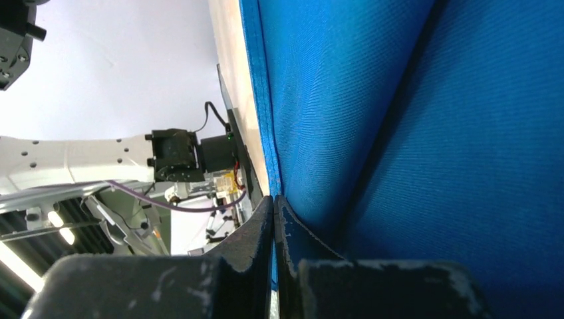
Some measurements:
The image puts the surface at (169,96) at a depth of 743 mm.
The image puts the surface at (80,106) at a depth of 693 mm.
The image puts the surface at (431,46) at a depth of 69 mm.
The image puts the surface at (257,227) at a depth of 98 mm.
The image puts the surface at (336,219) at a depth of 118 mm.
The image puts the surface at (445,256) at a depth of 76 mm.
